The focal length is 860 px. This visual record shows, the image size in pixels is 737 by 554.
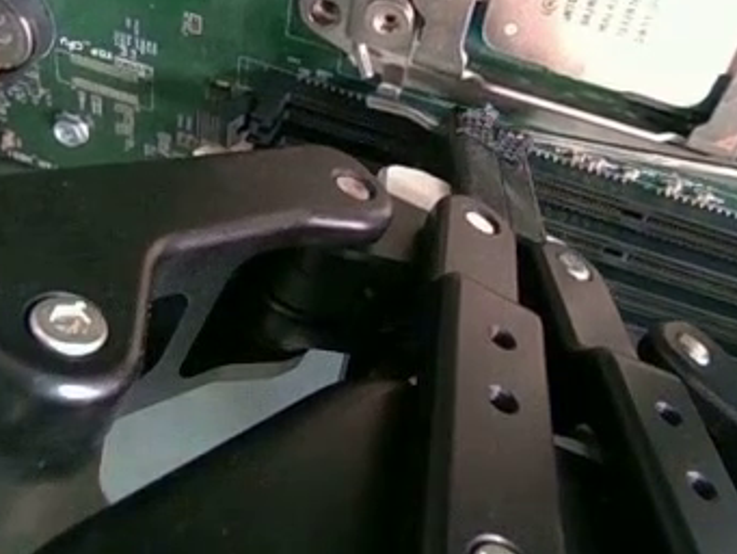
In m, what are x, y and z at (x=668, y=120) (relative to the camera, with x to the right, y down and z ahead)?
(0.051, -0.027, 0.142)

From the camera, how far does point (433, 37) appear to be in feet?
0.46

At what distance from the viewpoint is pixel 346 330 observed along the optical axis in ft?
0.38

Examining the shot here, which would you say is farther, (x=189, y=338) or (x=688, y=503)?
(x=189, y=338)

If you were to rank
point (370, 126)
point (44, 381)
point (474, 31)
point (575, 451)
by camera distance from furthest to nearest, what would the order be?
point (370, 126) → point (474, 31) → point (575, 451) → point (44, 381)

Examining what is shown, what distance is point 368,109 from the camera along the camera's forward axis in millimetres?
161

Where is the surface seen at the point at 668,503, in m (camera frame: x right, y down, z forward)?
(0.028, 0.021, 0.080)

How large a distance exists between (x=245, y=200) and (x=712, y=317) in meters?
0.11

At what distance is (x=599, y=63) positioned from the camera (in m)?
0.13

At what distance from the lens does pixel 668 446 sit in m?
0.09

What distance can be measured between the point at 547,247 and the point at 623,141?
0.115 feet

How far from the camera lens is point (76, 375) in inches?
2.73

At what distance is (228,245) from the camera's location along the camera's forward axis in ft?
0.31

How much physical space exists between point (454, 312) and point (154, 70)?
0.340 feet

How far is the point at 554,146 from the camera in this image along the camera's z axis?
157 mm

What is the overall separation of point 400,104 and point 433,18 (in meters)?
0.02

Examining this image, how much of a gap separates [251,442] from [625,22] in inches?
3.53

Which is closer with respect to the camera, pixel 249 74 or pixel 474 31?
pixel 474 31

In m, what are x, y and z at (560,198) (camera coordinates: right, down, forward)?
(0.037, -0.015, 0.161)

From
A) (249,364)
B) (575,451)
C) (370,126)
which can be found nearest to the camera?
(575,451)

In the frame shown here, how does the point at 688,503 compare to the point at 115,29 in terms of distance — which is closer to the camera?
the point at 688,503

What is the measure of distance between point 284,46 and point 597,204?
0.07 meters

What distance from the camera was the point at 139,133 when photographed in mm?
184
